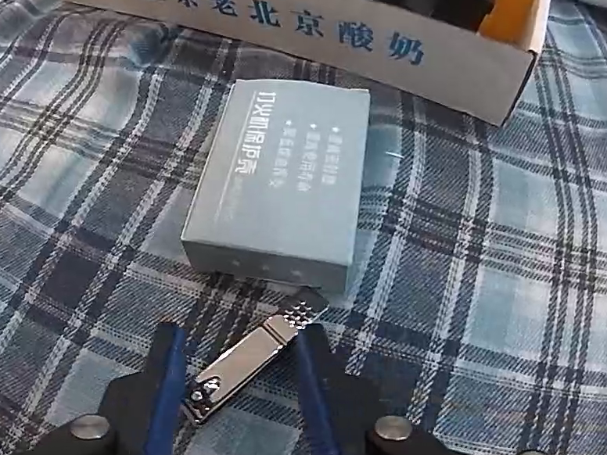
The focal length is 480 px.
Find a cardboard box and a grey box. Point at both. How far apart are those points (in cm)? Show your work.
Cardboard box: pixel (463, 70), depth ≈ 14.7 cm
Grey box: pixel (276, 201), depth ≈ 13.3 cm
Difference in the image plane ≈ 8.1 cm
Depth difference = 14.7 − 13.3 = 1.4 cm
Straight-line distance = √(difference in the image plane² + depth difference²) = √(8.1² + 1.4²) = 8.2 cm
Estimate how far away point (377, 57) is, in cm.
16.6
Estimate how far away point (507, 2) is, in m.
0.153
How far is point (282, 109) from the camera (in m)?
0.149
